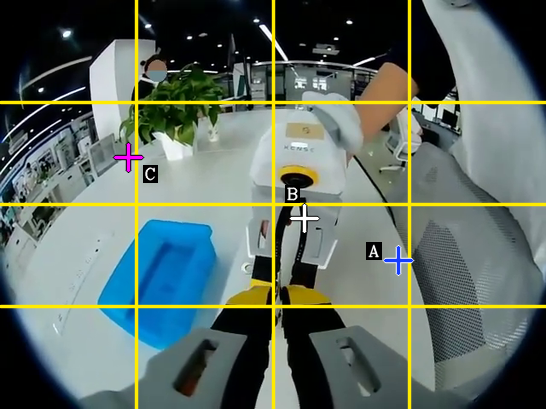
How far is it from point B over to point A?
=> 18.3 cm
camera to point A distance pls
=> 21.9 cm
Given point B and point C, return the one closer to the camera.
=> point B
